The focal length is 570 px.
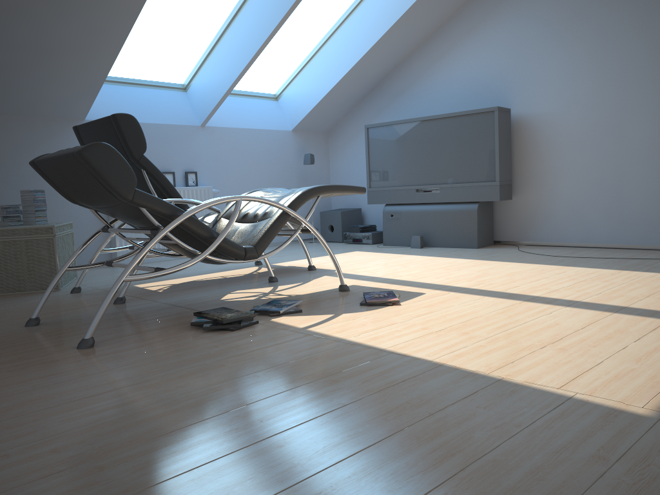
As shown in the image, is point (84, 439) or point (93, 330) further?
point (93, 330)

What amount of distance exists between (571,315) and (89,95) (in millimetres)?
4676

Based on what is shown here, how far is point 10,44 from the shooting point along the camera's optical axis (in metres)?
4.50

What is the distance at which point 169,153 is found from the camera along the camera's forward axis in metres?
6.38

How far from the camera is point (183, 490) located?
4.30ft

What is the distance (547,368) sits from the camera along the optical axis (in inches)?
80.6

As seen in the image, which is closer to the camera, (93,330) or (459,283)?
(93,330)

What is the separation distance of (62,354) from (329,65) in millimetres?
5326

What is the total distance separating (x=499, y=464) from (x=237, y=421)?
76 centimetres

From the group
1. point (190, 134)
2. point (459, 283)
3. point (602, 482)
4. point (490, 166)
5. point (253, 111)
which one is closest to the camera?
point (602, 482)

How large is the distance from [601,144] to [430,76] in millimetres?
2179

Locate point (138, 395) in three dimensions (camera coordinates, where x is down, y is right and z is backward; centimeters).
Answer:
(51, -66, -197)

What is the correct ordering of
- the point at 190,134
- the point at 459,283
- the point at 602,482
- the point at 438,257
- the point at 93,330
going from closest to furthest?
the point at 602,482 < the point at 93,330 < the point at 459,283 < the point at 438,257 < the point at 190,134

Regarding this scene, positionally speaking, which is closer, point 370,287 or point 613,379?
point 613,379

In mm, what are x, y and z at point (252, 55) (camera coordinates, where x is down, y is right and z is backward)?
(-1952, -784, -5819)

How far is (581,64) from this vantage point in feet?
18.1

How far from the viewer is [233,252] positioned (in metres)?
3.25

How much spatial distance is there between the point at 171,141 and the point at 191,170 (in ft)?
1.30

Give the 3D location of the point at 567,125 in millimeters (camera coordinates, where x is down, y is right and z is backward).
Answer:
(-1213, 2359, -5677)

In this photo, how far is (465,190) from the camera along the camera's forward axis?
19.9 ft

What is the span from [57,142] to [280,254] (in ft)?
8.23

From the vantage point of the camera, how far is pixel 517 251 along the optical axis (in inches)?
222

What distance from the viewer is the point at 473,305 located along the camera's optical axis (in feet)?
10.5
